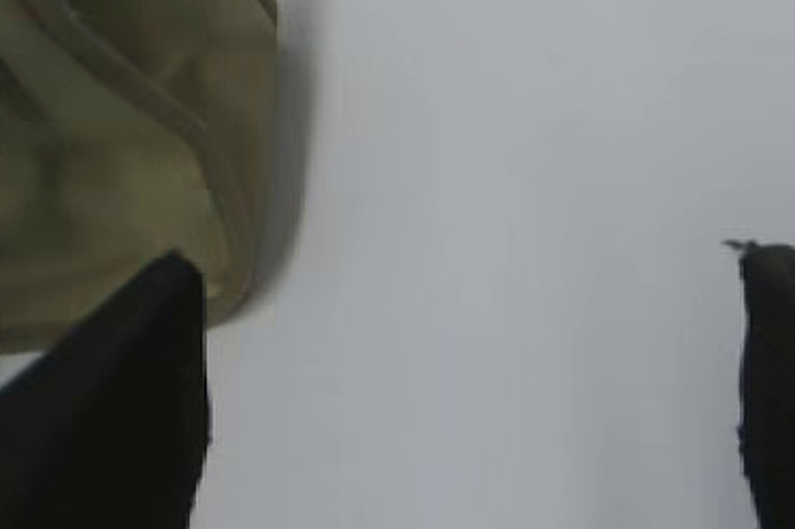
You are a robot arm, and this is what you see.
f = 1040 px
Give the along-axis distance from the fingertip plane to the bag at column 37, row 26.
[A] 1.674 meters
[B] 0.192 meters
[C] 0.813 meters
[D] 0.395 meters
B
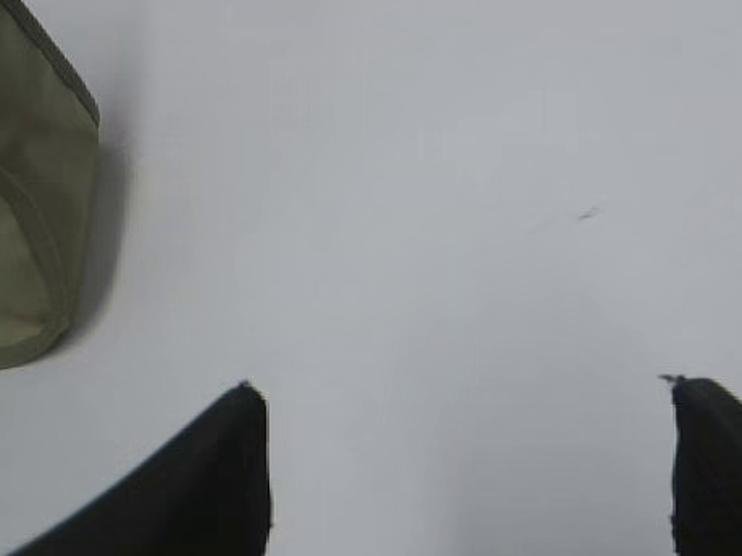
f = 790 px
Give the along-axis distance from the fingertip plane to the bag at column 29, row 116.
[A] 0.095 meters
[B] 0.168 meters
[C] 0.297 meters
C
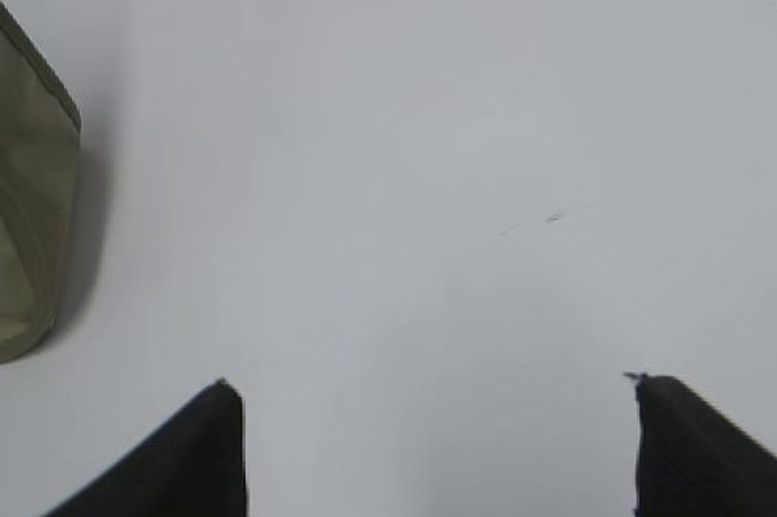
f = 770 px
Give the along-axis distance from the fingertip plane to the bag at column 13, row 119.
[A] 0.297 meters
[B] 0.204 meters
A
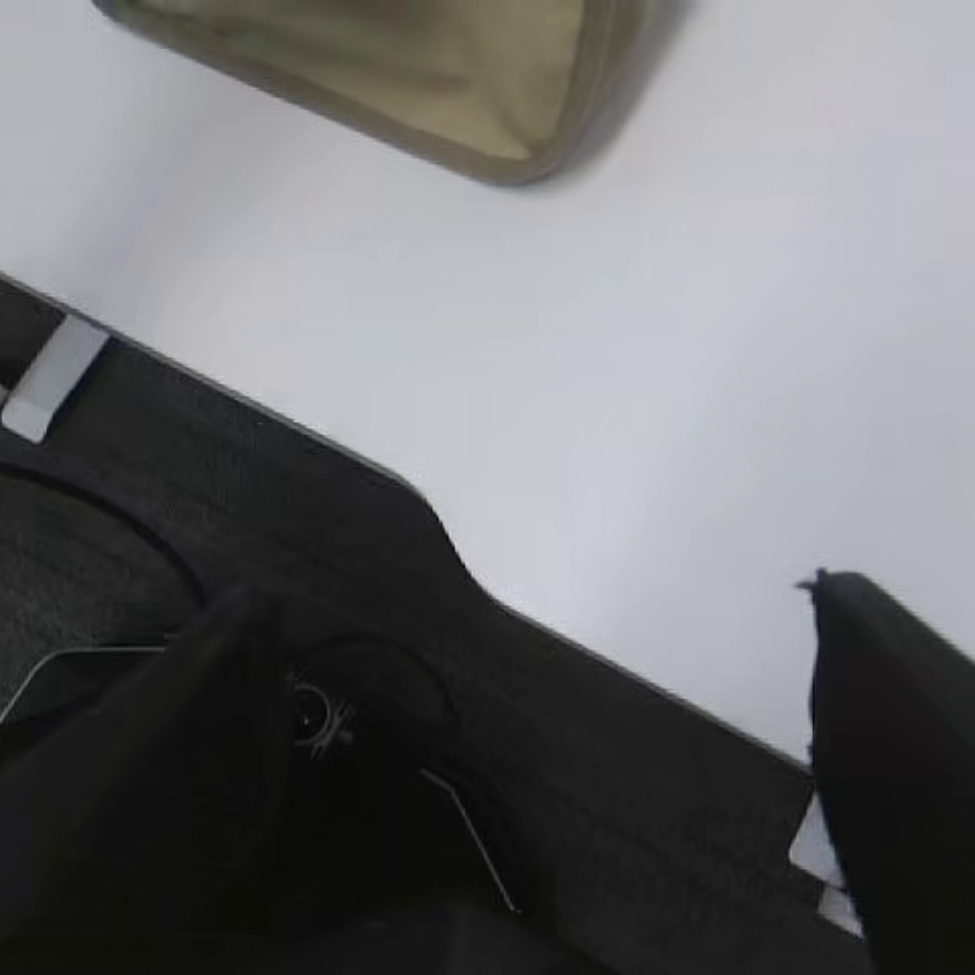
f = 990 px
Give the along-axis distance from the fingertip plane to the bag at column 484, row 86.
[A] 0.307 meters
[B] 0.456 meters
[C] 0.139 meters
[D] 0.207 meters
A
